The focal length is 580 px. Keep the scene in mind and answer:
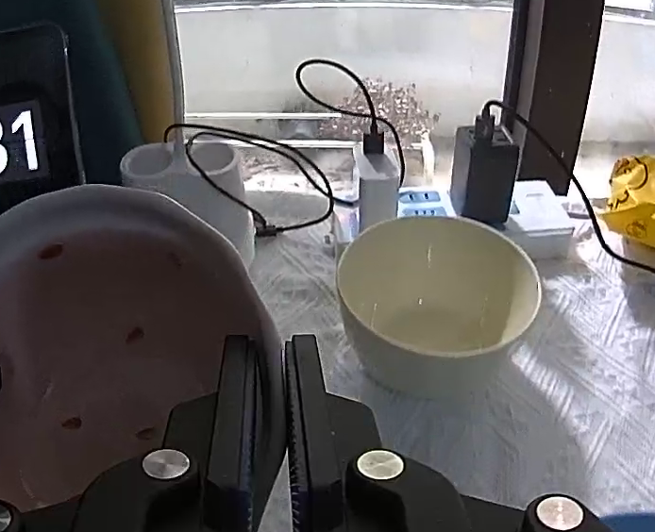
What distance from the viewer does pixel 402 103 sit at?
5.692ft

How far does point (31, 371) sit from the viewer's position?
15.6 centimetres

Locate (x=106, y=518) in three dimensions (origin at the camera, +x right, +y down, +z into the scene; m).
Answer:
(-0.029, 0.035, 0.070)

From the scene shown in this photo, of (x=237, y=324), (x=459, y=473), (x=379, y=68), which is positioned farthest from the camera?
(x=379, y=68)

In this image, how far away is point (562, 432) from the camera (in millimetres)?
315

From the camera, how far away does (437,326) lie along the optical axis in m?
0.374

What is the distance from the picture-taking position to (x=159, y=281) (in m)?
0.148

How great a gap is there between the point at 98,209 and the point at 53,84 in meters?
0.304

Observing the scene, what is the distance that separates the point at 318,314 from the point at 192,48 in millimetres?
1691

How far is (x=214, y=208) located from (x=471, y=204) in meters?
0.186

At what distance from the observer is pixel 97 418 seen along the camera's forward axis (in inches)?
6.05

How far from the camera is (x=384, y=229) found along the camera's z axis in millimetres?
362

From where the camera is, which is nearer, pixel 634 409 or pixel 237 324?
pixel 237 324

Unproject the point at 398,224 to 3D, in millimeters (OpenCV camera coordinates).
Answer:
(45, -25, 365)

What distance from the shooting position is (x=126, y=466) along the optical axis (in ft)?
0.262

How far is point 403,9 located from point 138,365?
1880 millimetres

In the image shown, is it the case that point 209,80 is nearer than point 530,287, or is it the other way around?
point 530,287
